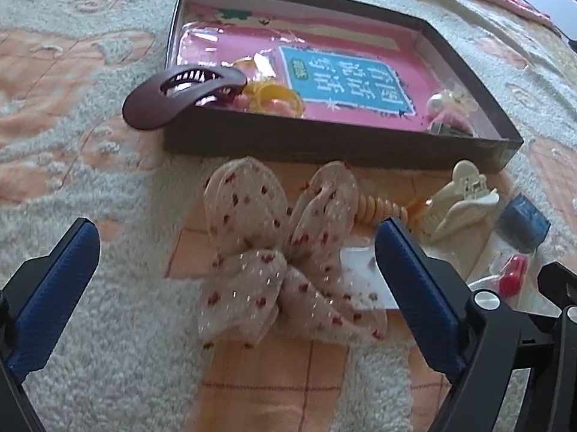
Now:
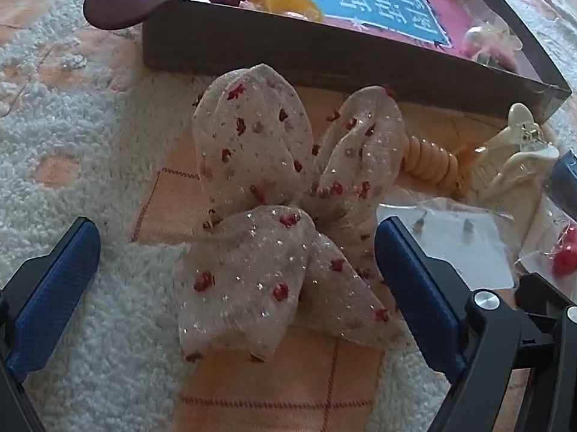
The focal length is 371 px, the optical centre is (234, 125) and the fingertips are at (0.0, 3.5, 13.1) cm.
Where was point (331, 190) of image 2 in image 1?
[301, 239]
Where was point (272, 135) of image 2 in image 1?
[257, 204]
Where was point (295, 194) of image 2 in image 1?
[276, 242]
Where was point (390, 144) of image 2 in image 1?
[346, 204]
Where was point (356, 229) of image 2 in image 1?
[320, 264]
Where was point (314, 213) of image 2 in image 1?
[290, 254]
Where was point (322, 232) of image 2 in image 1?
[295, 266]
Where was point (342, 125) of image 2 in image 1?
[311, 192]
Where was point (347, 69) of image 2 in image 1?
[318, 147]
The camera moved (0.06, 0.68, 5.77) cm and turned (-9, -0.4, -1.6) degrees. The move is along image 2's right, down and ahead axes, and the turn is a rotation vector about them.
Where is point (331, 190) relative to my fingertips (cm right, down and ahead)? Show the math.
Match in image 1: (301, 239)
Lens distortion: small
Corrected for the turn = (301, 239) rotated by (9, 0.4, 1.6) degrees = (299, 180)
Parallax in x = 299 - 331 = -32 px
Pixels from centre = 299 - 234 = 65 px
Depth = (focal length · move right - pixels from centre · move ahead) / parallax = (371 · 0.06 - 65 · 5.77) / (-32) = (22.26 - 375.05) / (-32) = -352.79 / (-32) = 11.0 cm
Right of the camera = (x - centre x) · depth / focal length = (331 - 234) · 11.0 / 371 = 2.9 cm
Down from the camera = (y - centre y) · depth / focal length = (190 - 125) · 11.0 / 371 = 1.9 cm
Offset = (right, down, depth) - fingertips = (2.9, 1.9, 11.0) - (0.0, 3.5, 13.1) = (2.9, -1.6, -2.1) cm
If I closed now, would that point be between the fingertips? no
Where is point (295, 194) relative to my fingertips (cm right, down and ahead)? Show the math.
Match in image 1: (276, 242)
Lens distortion: small
Corrected for the turn = (276, 242) rotated by (9, 0.4, 1.6) degrees = (275, 182)
Parallax in x = 275 - 295 = -20 px
Pixels from centre = 275 - 234 = 41 px
Depth = (focal length · move right - pixels from centre · move ahead) / parallax = (371 · 0.06 - 41 · 5.77) / (-20) = (22.26 - 236.57) / (-20) = -214.31 / (-20) = 10.7 cm
Right of the camera = (x - centre x) · depth / focal length = (295 - 234) · 10.7 / 371 = 1.8 cm
Down from the camera = (y - centre y) · depth / focal length = (194 - 125) · 10.7 / 371 = 2.0 cm
Offset = (right, down, depth) - fingertips = (1.8, 2.0, 10.7) - (0.0, 3.5, 13.1) = (1.8, -1.5, -2.4) cm
If I closed now, would that point be between the fingertips? no
